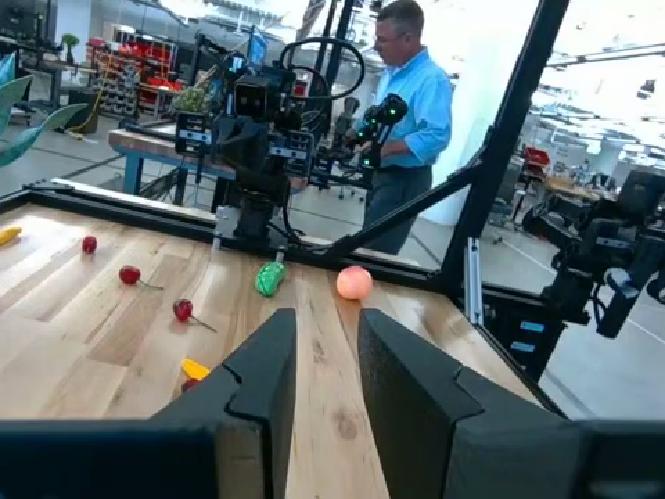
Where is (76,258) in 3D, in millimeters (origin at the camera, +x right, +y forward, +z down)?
(-333, 556, 12)

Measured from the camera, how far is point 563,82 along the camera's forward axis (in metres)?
4.189

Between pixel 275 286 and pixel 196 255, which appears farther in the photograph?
pixel 196 255

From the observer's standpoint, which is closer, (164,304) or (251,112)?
(164,304)

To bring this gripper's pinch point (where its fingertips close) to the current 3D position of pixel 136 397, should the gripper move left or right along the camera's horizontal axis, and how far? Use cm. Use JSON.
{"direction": "left", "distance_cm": 16.1}

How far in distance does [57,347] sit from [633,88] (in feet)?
15.709

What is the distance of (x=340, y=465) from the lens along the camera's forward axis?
13.75 inches

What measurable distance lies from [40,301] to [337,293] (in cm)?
40.2

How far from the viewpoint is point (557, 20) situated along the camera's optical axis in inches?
26.85

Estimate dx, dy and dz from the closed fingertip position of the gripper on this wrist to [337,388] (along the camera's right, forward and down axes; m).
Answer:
(0.003, 0.337, 0.119)

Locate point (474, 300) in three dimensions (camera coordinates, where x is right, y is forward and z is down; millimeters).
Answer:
(232, 762, 84)

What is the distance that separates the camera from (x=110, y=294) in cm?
49.2

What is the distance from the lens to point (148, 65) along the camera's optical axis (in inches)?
163.92

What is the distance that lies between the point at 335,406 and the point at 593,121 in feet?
14.952

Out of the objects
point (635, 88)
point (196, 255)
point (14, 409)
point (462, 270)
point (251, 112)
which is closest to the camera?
point (14, 409)

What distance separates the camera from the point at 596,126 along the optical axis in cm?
414.3

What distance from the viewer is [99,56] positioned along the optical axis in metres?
4.116

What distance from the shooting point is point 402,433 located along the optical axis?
0.077m

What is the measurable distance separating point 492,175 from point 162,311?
1.878 ft

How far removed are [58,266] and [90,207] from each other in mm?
238

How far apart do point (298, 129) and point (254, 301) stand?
241mm

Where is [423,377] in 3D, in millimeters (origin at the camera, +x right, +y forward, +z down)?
(14, 72, 20)

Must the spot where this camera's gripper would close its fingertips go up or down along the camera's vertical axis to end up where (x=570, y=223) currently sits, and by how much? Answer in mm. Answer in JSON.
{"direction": "up", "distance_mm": 66}

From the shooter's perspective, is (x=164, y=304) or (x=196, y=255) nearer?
(x=164, y=304)

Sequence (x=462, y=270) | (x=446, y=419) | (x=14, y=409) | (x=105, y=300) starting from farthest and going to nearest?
(x=462, y=270)
(x=105, y=300)
(x=14, y=409)
(x=446, y=419)

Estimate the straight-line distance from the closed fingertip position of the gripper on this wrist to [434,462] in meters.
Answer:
0.048

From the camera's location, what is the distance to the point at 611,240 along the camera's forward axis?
2.576 feet
